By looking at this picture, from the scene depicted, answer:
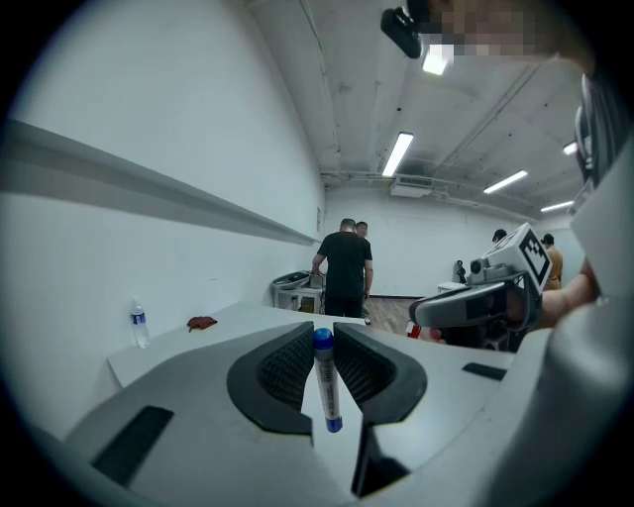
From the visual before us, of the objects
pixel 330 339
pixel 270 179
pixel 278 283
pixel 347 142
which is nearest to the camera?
pixel 330 339

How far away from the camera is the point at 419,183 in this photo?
263.9cm

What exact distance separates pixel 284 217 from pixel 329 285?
0.797 metres

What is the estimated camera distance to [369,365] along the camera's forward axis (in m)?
0.067

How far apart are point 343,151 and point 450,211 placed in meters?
3.141

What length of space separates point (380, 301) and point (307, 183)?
2826 millimetres

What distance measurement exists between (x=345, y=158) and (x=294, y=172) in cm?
155.9

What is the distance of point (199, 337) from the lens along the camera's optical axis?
0.550m

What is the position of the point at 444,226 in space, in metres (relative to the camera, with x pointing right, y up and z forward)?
(3.201, 0.651, 3.094)

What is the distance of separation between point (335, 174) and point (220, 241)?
9.282 feet

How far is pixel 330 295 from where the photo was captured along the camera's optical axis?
1343mm

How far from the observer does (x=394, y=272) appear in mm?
3308

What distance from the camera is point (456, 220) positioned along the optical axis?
119.14 inches

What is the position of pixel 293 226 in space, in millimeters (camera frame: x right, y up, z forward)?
(-275, 297, 1697)

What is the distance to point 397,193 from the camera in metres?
3.132

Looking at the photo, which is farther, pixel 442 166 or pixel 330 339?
pixel 442 166

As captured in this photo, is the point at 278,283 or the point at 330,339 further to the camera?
the point at 278,283

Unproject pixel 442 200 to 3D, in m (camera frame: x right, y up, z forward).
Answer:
(3.090, 1.278, 2.971)

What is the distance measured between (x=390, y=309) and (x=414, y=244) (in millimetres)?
1685

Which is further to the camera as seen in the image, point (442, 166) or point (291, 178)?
point (442, 166)

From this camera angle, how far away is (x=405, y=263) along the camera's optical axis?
326.6 cm

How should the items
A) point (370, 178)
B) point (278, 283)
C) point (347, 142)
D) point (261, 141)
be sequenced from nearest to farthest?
point (261, 141), point (278, 283), point (347, 142), point (370, 178)

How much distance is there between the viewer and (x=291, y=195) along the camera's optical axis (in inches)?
62.09
